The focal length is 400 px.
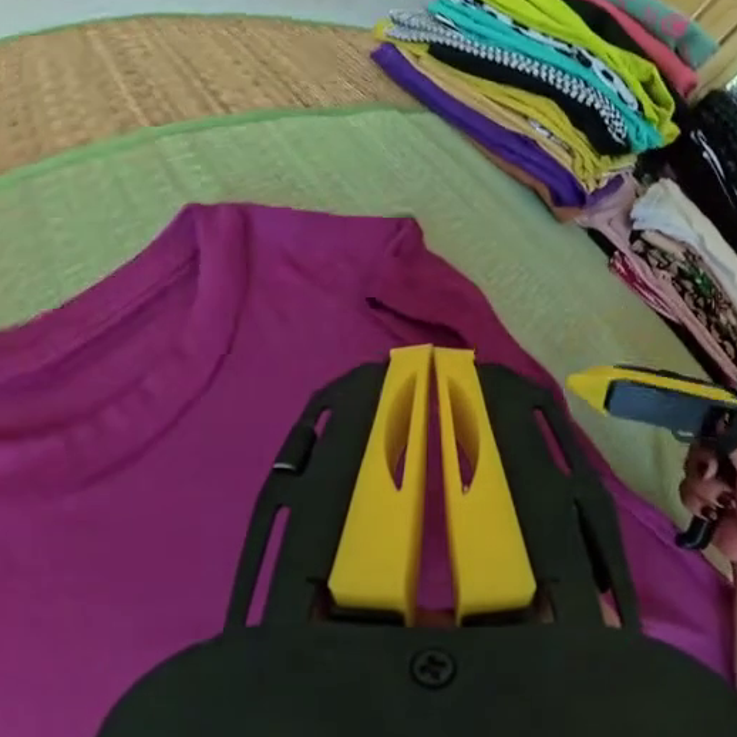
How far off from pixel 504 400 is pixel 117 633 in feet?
0.62

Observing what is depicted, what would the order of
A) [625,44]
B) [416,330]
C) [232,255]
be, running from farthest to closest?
[625,44], [416,330], [232,255]

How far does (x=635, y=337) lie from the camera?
429mm

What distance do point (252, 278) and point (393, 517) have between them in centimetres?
20.7

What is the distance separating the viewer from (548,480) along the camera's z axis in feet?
0.25

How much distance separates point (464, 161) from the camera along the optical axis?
449mm

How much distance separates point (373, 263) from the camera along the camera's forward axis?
0.29 meters

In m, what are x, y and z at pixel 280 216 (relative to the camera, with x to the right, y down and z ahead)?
(-0.061, -0.102, 0.261)

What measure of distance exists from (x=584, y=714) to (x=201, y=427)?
7.84 inches

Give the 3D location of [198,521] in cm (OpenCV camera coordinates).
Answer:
(-8.3, 7.2, 17.8)

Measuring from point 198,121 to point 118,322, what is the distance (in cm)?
21.4

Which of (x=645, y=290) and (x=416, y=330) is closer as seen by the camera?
(x=416, y=330)

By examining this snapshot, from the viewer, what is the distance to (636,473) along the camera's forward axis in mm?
310

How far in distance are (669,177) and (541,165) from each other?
0.58 m

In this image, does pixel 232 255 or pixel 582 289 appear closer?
pixel 232 255

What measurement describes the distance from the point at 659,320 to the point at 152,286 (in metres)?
0.62

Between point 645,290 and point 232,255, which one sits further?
point 645,290

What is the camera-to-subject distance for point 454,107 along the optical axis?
466 millimetres

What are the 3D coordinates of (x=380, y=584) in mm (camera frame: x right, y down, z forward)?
(1, 37, 64)

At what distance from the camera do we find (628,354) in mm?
404

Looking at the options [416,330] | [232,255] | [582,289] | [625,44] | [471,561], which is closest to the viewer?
[471,561]

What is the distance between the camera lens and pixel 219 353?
8.60 inches

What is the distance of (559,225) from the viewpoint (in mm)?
486
